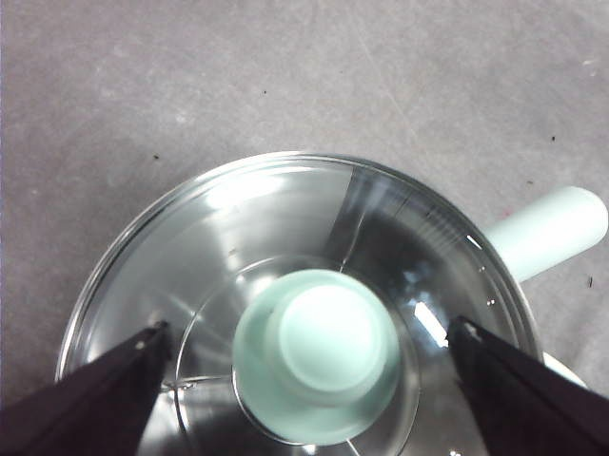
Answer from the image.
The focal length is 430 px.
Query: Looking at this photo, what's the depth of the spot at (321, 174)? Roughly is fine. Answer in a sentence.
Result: The camera is 18 cm from the spot at (321, 174).
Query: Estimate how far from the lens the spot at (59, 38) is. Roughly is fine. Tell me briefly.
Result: Roughly 36 cm from the viewpoint.
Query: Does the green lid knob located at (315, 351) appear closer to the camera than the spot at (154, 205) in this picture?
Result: yes
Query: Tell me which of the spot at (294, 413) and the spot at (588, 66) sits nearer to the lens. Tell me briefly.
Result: the spot at (294, 413)
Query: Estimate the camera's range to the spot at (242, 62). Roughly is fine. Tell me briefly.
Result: Maybe 37 cm.
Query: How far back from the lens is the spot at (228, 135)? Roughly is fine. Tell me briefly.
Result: About 34 cm from the camera.
